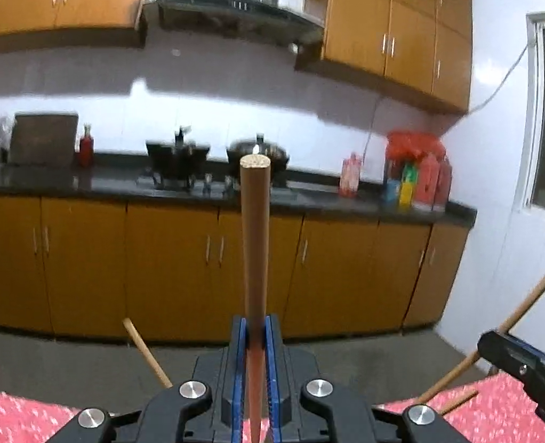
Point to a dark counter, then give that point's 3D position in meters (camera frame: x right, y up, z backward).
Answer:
[97, 181], at (-0.768, 0.187, -1.302)

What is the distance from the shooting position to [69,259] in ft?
3.949

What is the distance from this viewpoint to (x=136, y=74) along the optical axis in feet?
5.253

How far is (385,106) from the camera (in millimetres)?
2092

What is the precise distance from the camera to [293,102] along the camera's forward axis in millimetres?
1906

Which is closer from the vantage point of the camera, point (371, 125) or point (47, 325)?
point (47, 325)

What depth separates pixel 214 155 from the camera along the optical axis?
1.848 m

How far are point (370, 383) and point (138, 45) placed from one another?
2127 mm

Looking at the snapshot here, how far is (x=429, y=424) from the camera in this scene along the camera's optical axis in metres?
0.061

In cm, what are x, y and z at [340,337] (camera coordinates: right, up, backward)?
(40.5, -67.3, -182.2)

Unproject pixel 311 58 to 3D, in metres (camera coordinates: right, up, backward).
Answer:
(0.220, 0.902, -1.655)

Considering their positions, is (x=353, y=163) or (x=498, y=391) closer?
(x=498, y=391)

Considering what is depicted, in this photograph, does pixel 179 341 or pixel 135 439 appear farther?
pixel 179 341

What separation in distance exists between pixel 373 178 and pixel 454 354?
130.2 centimetres

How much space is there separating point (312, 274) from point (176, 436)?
5.073ft

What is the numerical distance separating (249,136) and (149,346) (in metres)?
1.277

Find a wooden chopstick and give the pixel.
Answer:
(255, 242)

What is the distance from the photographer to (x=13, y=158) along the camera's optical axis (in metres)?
1.407

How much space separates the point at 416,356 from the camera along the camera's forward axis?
169.9 cm
